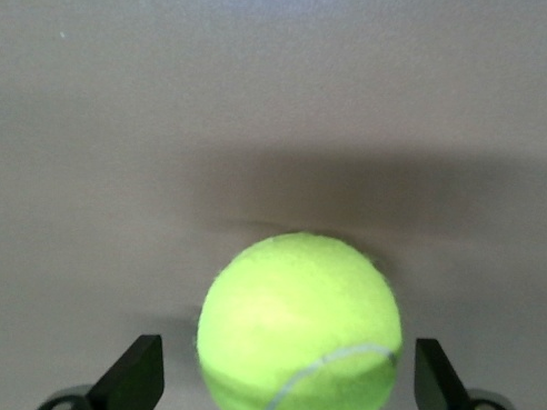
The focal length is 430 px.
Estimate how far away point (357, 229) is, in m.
0.16
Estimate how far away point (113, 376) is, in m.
0.12
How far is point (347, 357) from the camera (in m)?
0.11
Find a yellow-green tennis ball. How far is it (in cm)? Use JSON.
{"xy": [299, 332], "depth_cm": 11.2}
